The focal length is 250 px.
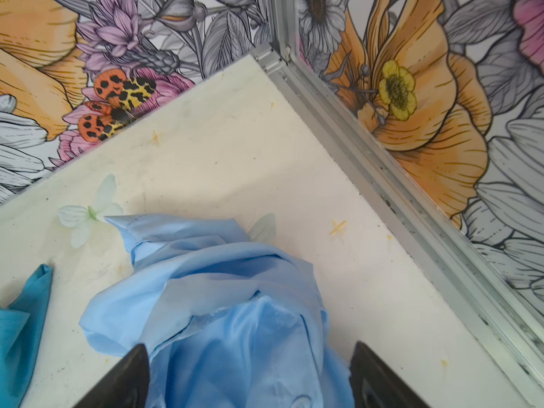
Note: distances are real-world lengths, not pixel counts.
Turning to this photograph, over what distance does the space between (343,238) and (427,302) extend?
96 mm

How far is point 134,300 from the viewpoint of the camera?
0.205m

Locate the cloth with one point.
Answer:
[228,287]

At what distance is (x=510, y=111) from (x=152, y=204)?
385 millimetres

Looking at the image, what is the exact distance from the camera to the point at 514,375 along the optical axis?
229mm

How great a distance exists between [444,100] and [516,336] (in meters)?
0.221

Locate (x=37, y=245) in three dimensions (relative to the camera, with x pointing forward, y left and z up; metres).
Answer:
(0.337, 0.356, -0.059)

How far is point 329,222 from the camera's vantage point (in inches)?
11.65

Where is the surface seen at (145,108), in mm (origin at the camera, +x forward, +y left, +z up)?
(426, 228, 159)

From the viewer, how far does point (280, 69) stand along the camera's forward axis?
42.9 cm

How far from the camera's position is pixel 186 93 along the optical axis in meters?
0.414

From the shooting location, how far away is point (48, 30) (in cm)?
29.0

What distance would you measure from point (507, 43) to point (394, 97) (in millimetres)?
120

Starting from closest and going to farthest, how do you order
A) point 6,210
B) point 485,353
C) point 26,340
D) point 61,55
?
point 485,353 → point 26,340 → point 61,55 → point 6,210

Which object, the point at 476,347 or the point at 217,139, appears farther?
the point at 217,139

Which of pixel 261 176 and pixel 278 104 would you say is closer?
pixel 261 176

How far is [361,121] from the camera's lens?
398 millimetres

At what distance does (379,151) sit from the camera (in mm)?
378
